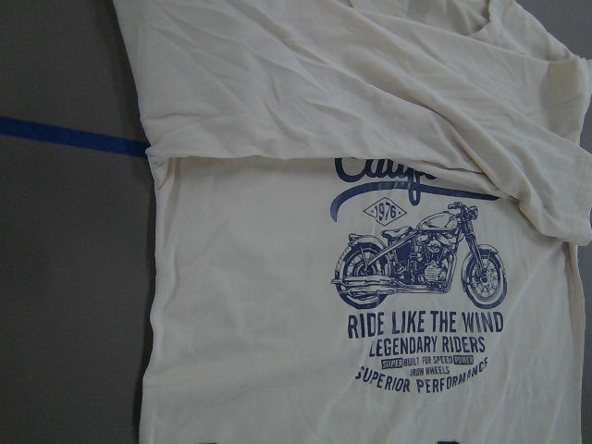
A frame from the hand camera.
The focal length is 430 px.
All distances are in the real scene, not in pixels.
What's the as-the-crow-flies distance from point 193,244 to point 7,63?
My estimate is 5.6 in.
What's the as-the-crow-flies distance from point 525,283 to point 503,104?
My estimate is 6.5 in.
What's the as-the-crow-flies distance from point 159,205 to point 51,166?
My estimate is 2.4 in.
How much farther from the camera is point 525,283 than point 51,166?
Roughly 5.9 in farther from the camera.
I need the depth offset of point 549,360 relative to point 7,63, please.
Roughly 6.3 in farther from the camera.
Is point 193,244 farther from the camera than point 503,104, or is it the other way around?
I'd go with point 503,104.
